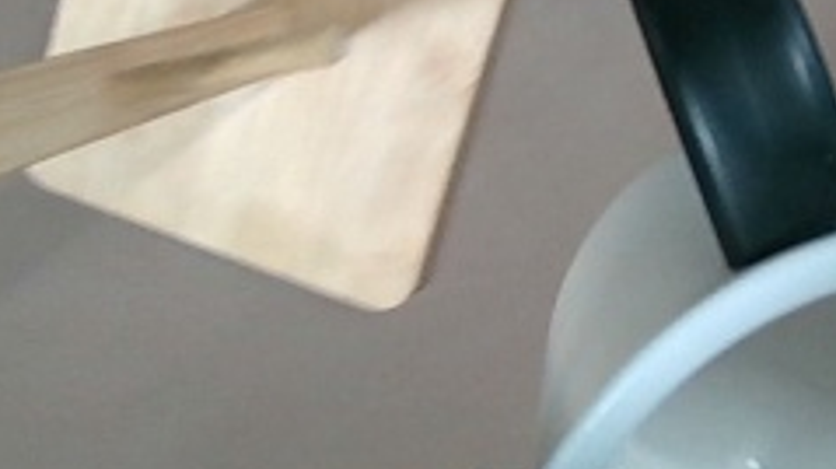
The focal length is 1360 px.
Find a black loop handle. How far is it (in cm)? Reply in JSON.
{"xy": [725, 26], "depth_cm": 13.3}
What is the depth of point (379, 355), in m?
0.53
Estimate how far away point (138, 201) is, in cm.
52.1
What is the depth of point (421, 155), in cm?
50.3
